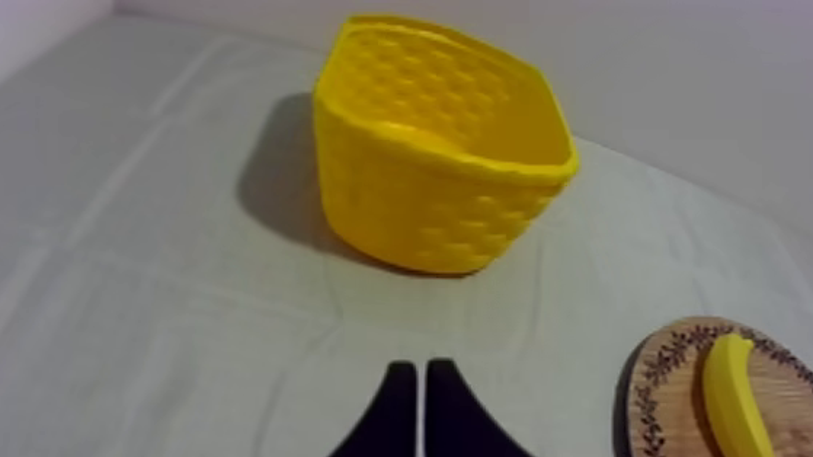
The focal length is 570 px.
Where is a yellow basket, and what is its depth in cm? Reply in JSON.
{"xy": [434, 175], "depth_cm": 34.5}
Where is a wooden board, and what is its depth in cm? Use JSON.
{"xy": [665, 395], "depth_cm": 39.4}
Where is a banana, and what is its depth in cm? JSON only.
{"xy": [739, 416], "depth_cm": 35.9}
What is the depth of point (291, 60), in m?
0.627
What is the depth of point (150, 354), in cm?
31.1
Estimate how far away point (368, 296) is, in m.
0.400
